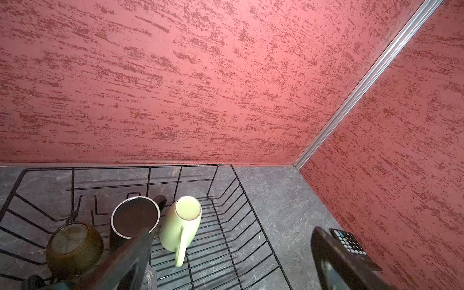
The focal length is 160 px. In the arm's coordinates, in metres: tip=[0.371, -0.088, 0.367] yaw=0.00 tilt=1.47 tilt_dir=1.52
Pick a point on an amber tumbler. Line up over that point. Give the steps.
Amber tumbler: at (74, 246)
Spot straight below the gripper: below the picture
Gap right in the picture ≈ -0.158 m
Gap up in the picture ≈ 0.076 m
Picture right, in the arm's axes = (cos(yaw), sin(yaw)) = (cos(0.00), sin(0.00)) = (1.000, 0.000)
Picture up, in the arm's axes = (-sin(yaw), cos(yaw)) = (0.000, 1.000)
Move = gap right · picture right + gap up · picture up = -0.158 · (1.000, 0.000) + 0.076 · (0.000, 1.000) = (-0.158, 0.076) m
Goal = tip + move = (0.371, -0.088) + (-0.158, 0.076) = (0.213, -0.012) m
Distance to move = √((-0.158)² + 0.076²) = 0.175 m
Lined up already (within 0.02 m)? 0.175 ≥ 0.02, so no
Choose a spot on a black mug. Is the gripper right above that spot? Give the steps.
Black mug: at (135, 218)
Spot straight below the gripper: below the picture
Gap right in the picture ≈ -0.092 m
Gap up in the picture ≈ 0.127 m
Picture right, in the arm's axes = (cos(yaw), sin(yaw)) = (cos(0.00), sin(0.00)) = (1.000, 0.000)
Picture up, in the arm's axes = (-sin(yaw), cos(yaw)) = (0.000, 1.000)
Move = gap right · picture right + gap up · picture up = -0.092 · (1.000, 0.000) + 0.127 · (0.000, 1.000) = (-0.092, 0.127) m
Goal = tip + move = (0.371, -0.088) + (-0.092, 0.127) = (0.279, 0.039) m
Distance to move = √((-0.092)² + 0.127²) = 0.157 m
Lined up (within 0.02 m)? 0.157 ≥ 0.02, so no
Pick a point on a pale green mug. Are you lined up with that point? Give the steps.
Pale green mug: at (180, 226)
Spot straight below the gripper: below the picture
Gap right in the picture ≈ -0.009 m
Gap up in the picture ≈ 0.135 m
Picture right, in the arm's axes = (cos(yaw), sin(yaw)) = (cos(0.00), sin(0.00)) = (1.000, 0.000)
Picture up, in the arm's axes = (-sin(yaw), cos(yaw)) = (0.000, 1.000)
Move = gap right · picture right + gap up · picture up = -0.009 · (1.000, 0.000) + 0.135 · (0.000, 1.000) = (-0.009, 0.135) m
Goal = tip + move = (0.371, -0.088) + (-0.009, 0.135) = (0.362, 0.047) m
Distance to move = √((-0.009)² + 0.135²) = 0.135 m
Lined up (within 0.02 m)? 0.135 ≥ 0.02, so no
